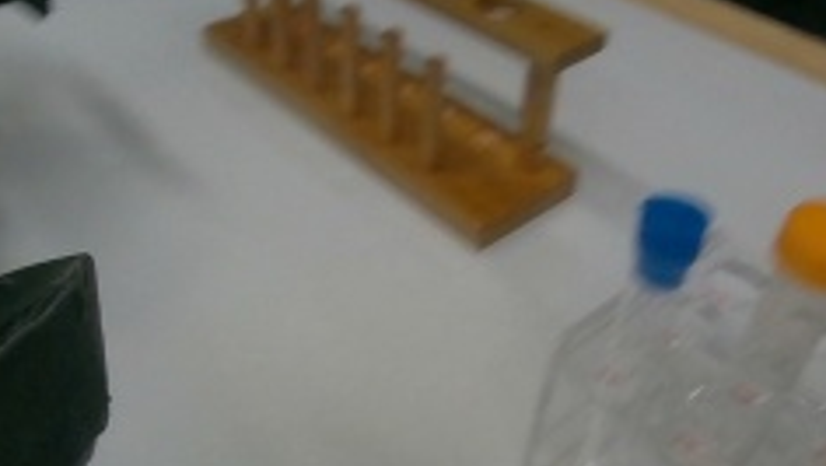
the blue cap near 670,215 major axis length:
0.8 inches
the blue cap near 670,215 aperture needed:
0.5 inches
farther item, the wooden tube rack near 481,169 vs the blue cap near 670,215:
The wooden tube rack
